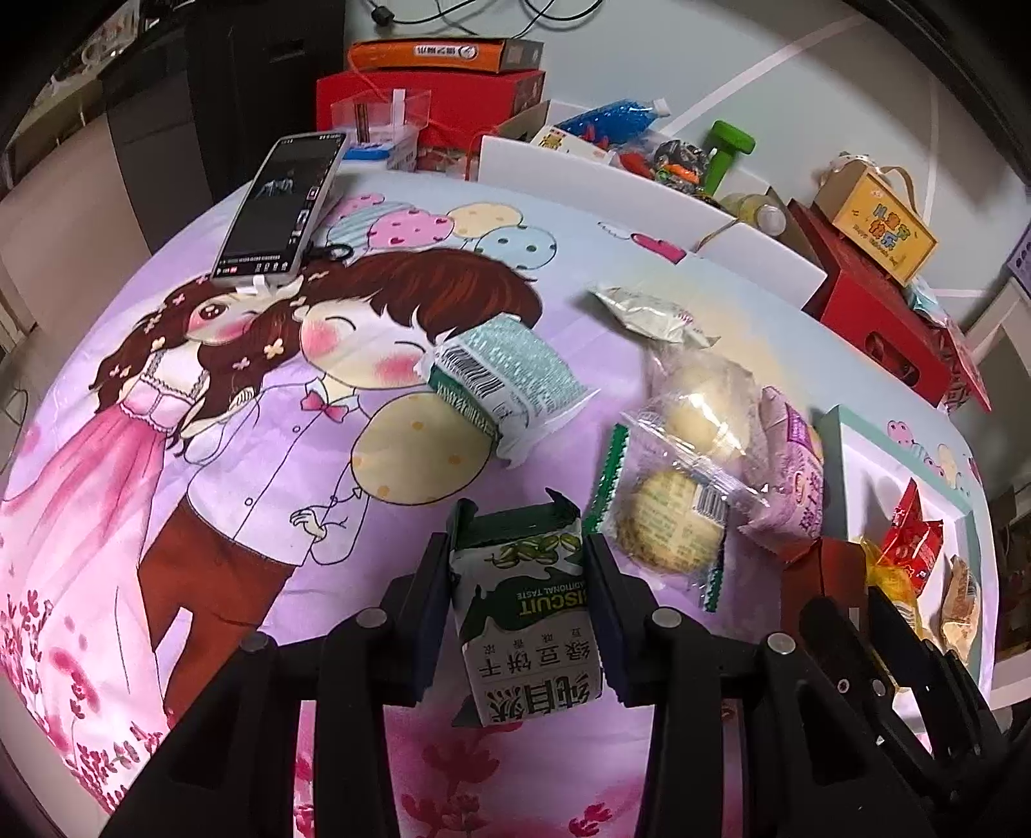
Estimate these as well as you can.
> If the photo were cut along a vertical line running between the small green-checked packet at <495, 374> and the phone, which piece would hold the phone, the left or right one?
Left
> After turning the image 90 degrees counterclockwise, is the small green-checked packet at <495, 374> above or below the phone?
Above
